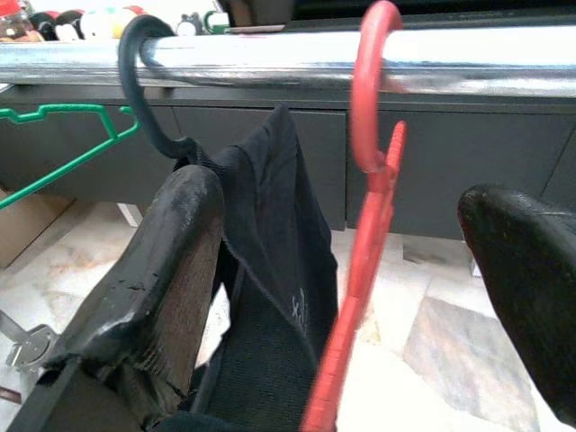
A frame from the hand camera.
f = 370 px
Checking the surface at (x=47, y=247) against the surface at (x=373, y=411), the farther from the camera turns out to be the surface at (x=47, y=247).
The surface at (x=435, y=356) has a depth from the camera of 84.0 cm.
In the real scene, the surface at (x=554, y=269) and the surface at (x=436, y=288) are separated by 98.1 cm, point to point.
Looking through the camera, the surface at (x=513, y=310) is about 8.2 cm away.
